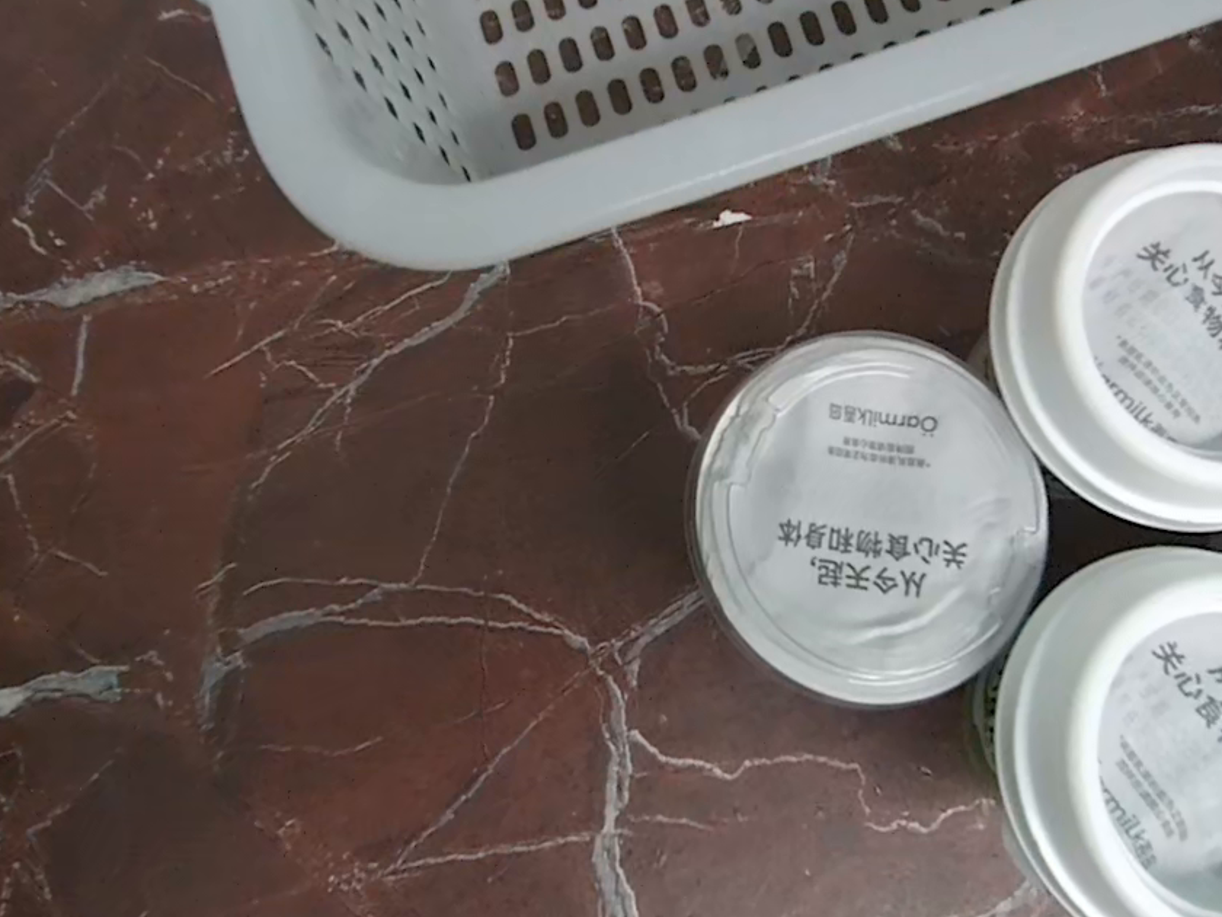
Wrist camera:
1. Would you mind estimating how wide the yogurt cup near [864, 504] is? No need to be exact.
about 71 millimetres
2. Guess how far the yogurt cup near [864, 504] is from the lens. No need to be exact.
about 205 millimetres
